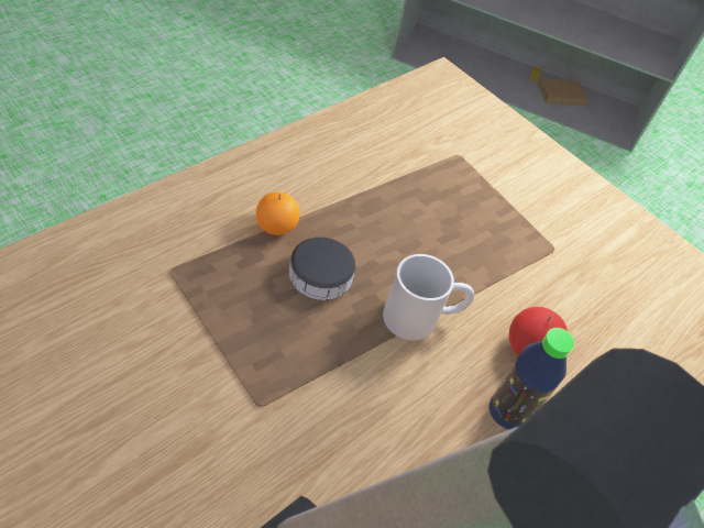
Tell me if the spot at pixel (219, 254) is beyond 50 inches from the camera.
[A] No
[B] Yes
[A] No
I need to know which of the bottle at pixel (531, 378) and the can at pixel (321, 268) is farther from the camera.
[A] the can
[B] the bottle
[A] the can
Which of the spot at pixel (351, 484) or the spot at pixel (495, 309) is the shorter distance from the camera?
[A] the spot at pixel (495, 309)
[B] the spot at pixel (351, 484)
[B] the spot at pixel (351, 484)
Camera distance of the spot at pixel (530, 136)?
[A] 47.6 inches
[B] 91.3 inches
[A] 47.6 inches
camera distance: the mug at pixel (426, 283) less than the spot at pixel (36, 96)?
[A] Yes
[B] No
[A] Yes
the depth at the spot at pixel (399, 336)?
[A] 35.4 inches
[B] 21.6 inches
[A] 35.4 inches
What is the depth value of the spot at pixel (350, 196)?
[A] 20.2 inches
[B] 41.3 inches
[B] 41.3 inches
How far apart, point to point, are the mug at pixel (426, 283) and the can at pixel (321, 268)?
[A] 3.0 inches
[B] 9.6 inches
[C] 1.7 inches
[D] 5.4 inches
[D] 5.4 inches
